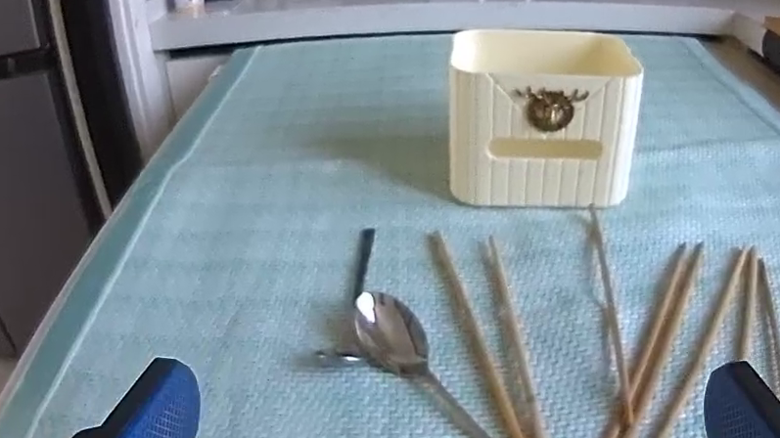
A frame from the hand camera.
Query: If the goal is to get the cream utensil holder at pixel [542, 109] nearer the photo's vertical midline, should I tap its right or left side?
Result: right
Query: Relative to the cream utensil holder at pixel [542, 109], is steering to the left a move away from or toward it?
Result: away from
